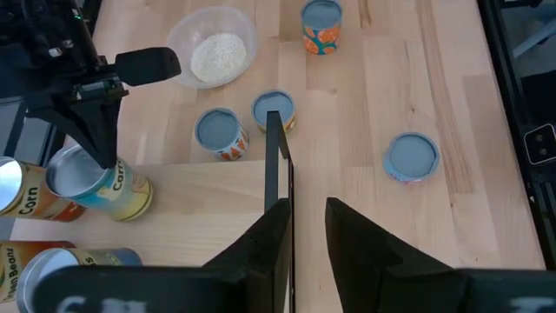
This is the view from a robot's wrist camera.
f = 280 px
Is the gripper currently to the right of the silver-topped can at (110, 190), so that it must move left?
Yes
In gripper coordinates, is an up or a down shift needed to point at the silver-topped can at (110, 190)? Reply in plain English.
You'd move down.
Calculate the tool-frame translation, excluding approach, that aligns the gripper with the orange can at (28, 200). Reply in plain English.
The gripper should go 29.6 centimeters left and 9.5 centimeters down.
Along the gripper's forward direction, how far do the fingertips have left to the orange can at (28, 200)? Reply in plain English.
About 18.2 centimeters along the axis.
